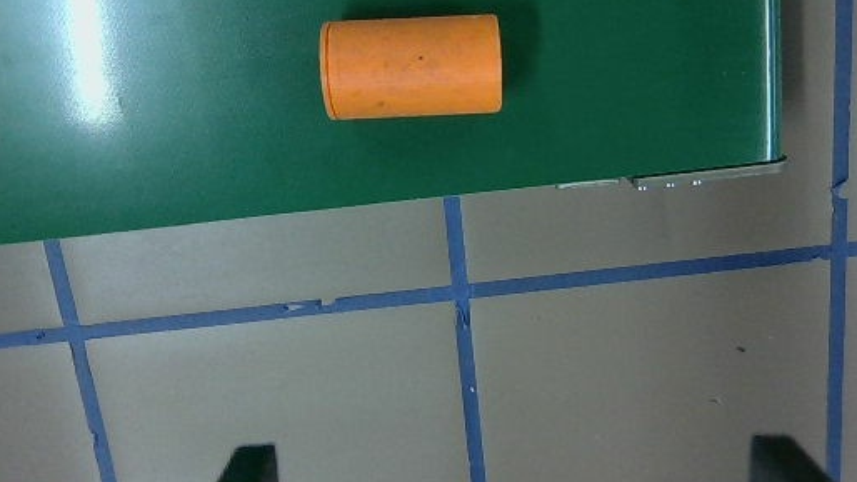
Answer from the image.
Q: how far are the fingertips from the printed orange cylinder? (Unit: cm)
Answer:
21.4 cm.
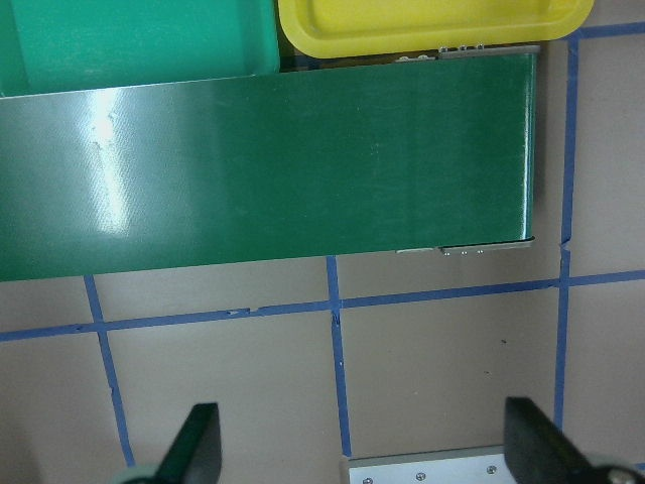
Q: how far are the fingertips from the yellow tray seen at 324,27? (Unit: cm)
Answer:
35.5 cm.
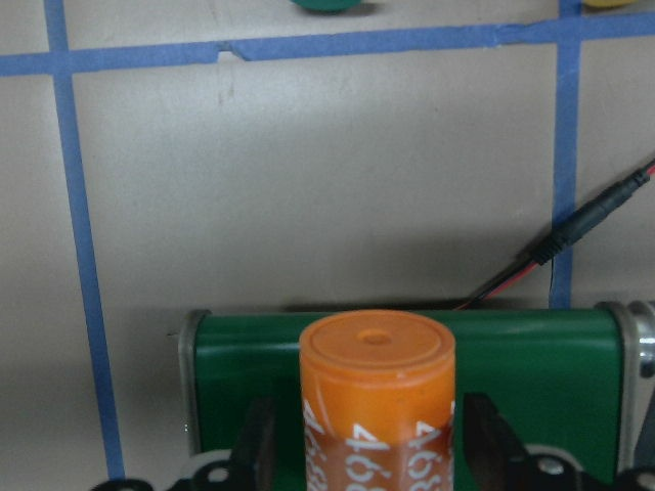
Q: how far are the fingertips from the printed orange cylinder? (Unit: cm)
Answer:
4.3 cm.
